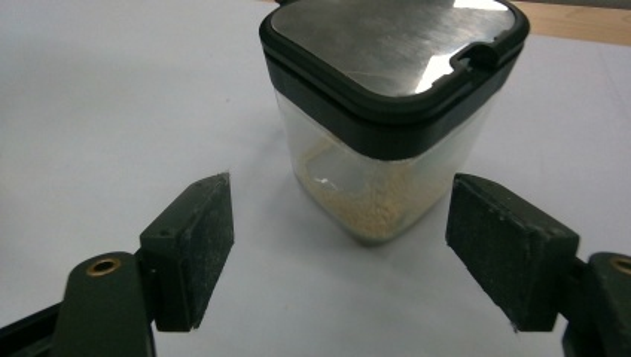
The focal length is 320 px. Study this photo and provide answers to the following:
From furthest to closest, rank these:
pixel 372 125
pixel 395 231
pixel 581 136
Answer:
pixel 581 136
pixel 395 231
pixel 372 125

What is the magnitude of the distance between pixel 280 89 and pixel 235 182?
3.08 inches

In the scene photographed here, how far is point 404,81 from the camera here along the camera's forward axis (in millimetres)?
92

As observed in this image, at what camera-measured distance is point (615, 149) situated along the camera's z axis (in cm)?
17.0

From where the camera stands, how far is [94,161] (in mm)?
204

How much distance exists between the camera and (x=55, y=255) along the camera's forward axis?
0.168m

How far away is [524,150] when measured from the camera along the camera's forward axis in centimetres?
17.6

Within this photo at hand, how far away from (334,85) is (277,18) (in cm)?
4.3

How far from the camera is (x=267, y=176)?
184 mm

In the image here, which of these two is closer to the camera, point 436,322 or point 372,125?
point 372,125

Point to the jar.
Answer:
[372, 201]

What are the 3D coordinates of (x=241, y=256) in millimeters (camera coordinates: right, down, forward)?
(-36, 38, 158)

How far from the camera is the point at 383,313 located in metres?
0.137

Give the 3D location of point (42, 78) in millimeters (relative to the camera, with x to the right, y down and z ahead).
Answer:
(-222, -82, 262)

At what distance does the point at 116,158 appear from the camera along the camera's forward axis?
0.204 meters

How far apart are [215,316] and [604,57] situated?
0.281 metres

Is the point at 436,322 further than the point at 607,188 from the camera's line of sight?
No

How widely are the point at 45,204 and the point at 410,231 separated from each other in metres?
0.207
